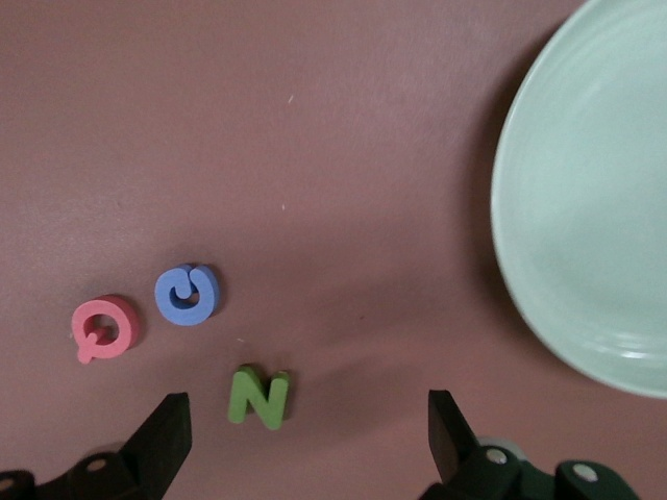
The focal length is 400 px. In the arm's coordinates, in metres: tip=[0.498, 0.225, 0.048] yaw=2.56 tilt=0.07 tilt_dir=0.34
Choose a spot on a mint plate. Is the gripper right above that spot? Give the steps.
Mint plate: pixel (584, 208)
Going straight down, the gripper lands at: (318, 345)
Gap right in the picture ≈ 0.133 m
Gap up in the picture ≈ 0.073 m
Picture right, in the arm's axes = (cos(yaw), sin(yaw)) = (cos(2.56), sin(2.56)) = (-0.836, 0.549)
Picture up, in the arm's axes = (-sin(yaw), cos(yaw)) = (-0.549, -0.836)
Move = gap right * picture right + gap up * picture up = 0.133 * (-0.836, 0.549) + 0.073 * (-0.549, -0.836) = (-0.151, 0.012) m
Target = tip + move = (0.498, 0.225) + (-0.151, 0.012) = (0.347, 0.237) m
Distance to move = sqrt((-0.151)^2 + 0.012^2) = 0.151 m
Lined up (within 0.02 m)? 0.151 >= 0.02, so no
